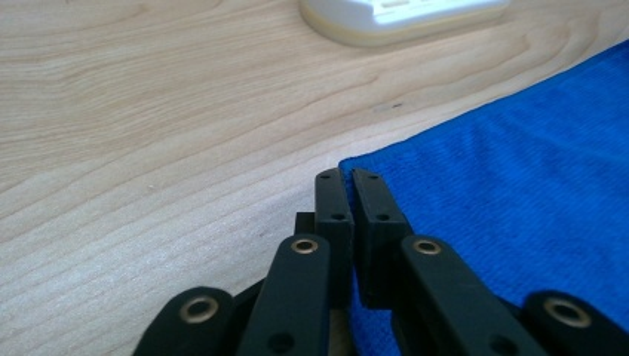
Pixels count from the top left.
Q1. Check if point (15, 258) is closer to camera than point (138, 128). (yes/no)
A1. Yes.

Q2. At which pixel can you see the cloth, and how far away, in inches?
A2. (521, 184), 5.4 inches

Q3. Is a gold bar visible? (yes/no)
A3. No.

Q4. Report the depth value at point (227, 267). Measure in inches.
A4. 4.2 inches.

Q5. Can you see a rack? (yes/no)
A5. No.

